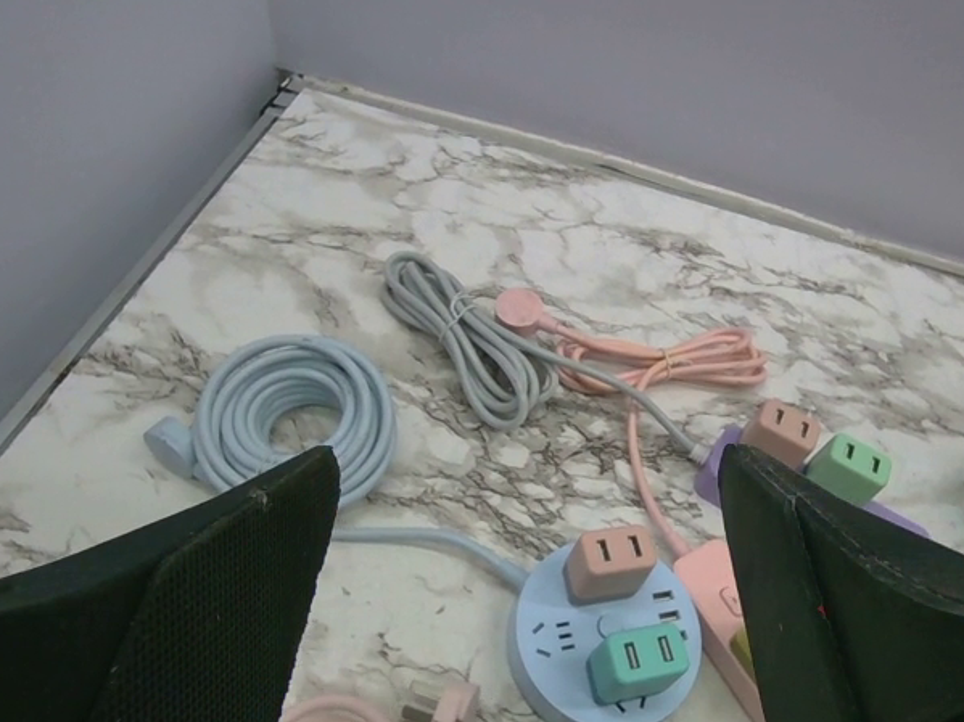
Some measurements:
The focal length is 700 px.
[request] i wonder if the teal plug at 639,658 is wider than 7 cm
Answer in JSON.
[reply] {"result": false}
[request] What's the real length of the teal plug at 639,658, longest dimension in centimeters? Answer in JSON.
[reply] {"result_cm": 5.0}
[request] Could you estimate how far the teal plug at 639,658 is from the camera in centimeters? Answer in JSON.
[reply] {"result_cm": 33.8}
